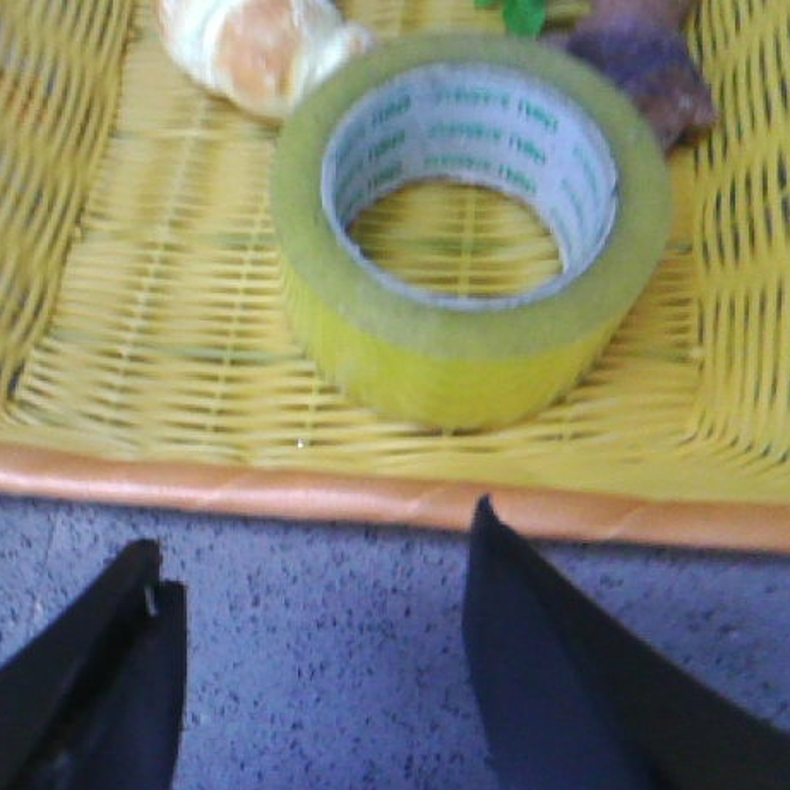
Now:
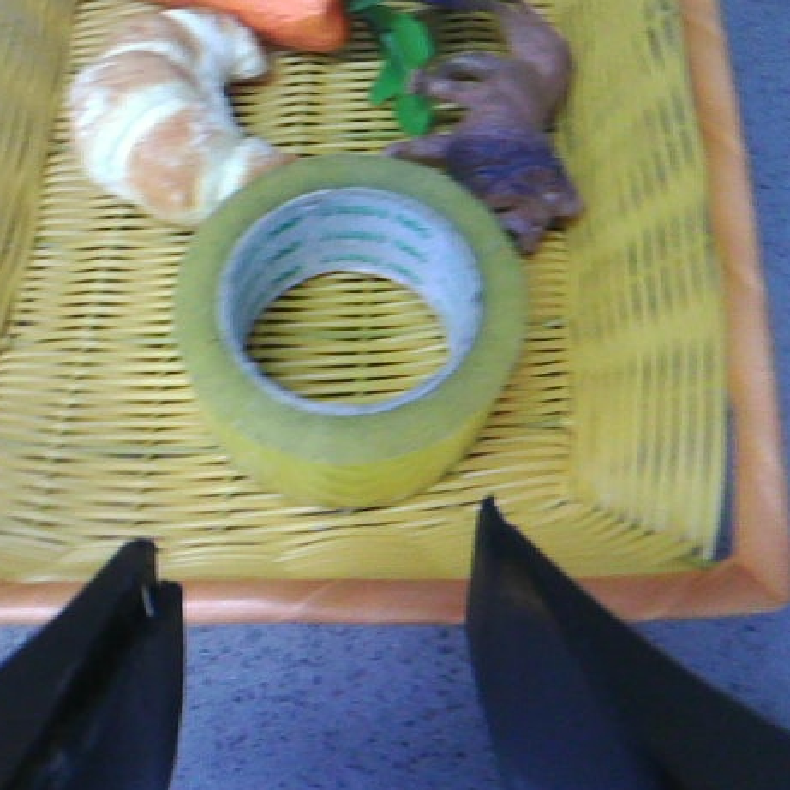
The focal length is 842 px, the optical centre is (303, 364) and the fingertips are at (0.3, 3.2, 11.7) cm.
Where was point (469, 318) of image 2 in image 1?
[598, 218]
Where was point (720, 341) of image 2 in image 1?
out of view
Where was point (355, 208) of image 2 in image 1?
[474, 90]
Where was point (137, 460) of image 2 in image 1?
[216, 364]
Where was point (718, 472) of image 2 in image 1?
out of view
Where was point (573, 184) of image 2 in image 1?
[709, 92]
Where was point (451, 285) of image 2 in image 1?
[574, 187]
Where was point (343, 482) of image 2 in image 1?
[448, 395]
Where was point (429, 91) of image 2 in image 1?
out of view
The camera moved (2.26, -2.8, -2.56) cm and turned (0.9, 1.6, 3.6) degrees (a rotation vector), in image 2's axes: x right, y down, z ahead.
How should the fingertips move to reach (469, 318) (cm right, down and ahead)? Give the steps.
In image 1: (598, 218)
Lens distortion: small
Corrected for the turn = (598, 218) rotated by (-0.9, -1.6, -3.6) degrees = (562, 216)
Disparity in y = 216 − 318 = -102 px
Pixels from centre = 216 − 364 = -148 px
Depth = (focal length × move down − pixels from centre × move ahead) ÷ disparity = (842 × (-2.8) − (-148) × (-2.56)) ÷ (-102) = (-2357.6 − 378.88) ÷ (-102) = -2736.48 ÷ (-102) = 26.8 cm
Right of the camera = (x − centre x) × depth ÷ focal length = (469 − 303) × 26.8 ÷ 842 = 5.3 cm
Down from the camera = (y − centre y) × depth ÷ focal length = (318 − 364) × 26.8 ÷ 842 = -1.5 cm
Offset = (right, down, depth) − fingertips = (5.3, -1.5, 26.8) − (0.3, 3.2, 11.7) = (5.0, -4.7, 15.1) cm
Would the fingertips close on that exact spot? no
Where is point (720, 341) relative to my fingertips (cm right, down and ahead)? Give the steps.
In image 1: out of view, so can't triangulate
Depth by eye ≈ 24.6 cm
Right of the camera = (x − centre x) × depth ÷ focal length = (720 − 303) × 24.6 ÷ 842 = 12.2 cm
Down from the camera = (y − centre y) × depth ÷ focal length = (341 − 364) × 24.6 ÷ 842 = -0.7 cm
Offset = (right, down, depth) − fingertips = (12.2, -0.7, 24.6) − (0.3, 3.2, 11.7) = (11.9, -3.9, 12.9) cm
Would the fingertips close on that exact spot? no
